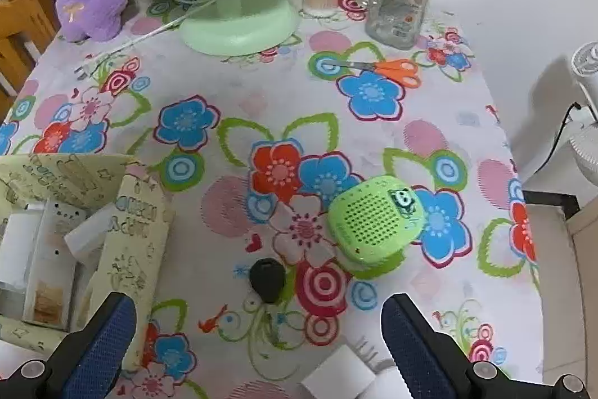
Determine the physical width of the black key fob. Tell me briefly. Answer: Measured across, the black key fob comes to 3.2 cm.
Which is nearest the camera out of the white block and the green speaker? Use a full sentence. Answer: In the depth comparison of the white block and the green speaker, the closer one is the white block.
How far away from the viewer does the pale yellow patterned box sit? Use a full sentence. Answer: The camera is separated from the pale yellow patterned box by 26.1 cm.
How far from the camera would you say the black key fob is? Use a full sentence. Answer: The estimated depth of the black key fob from the camera is 29.4 cm.
